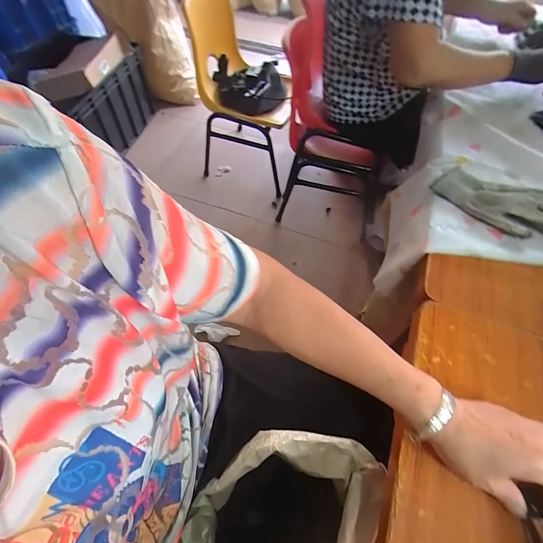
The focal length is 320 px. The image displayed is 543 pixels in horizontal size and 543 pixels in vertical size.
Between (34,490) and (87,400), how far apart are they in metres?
0.057

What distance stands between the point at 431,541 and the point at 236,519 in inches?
12.41

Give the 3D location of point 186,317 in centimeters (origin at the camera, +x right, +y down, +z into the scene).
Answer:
(-7.8, 4.2, 29.0)

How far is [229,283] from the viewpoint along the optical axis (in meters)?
0.281

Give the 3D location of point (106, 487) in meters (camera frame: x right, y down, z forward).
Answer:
(-0.118, 0.154, 0.225)

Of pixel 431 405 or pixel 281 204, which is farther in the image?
pixel 281 204

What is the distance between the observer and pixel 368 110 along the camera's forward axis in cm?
82.6

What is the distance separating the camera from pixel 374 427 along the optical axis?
0.427 metres

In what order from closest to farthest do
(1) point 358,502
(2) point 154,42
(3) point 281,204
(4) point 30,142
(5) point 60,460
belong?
(4) point 30,142 < (5) point 60,460 < (1) point 358,502 < (3) point 281,204 < (2) point 154,42

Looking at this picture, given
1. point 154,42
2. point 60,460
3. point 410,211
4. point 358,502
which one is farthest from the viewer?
point 154,42

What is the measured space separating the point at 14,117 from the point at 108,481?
0.235 m

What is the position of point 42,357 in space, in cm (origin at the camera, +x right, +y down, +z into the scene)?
(-12.9, 4.9, 17.9)

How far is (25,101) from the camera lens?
0.512 feet

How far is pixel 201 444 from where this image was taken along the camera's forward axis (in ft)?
1.368

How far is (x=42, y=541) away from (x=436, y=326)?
1.402 feet

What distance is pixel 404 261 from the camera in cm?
51.6

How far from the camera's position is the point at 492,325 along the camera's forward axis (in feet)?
1.358

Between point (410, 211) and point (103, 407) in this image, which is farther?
point (410, 211)

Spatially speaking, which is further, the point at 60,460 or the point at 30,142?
the point at 60,460

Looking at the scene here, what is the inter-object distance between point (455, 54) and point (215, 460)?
85.8cm

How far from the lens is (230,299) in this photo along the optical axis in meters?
0.290

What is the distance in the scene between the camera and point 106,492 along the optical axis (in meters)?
0.225

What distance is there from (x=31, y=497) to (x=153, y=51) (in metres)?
1.707
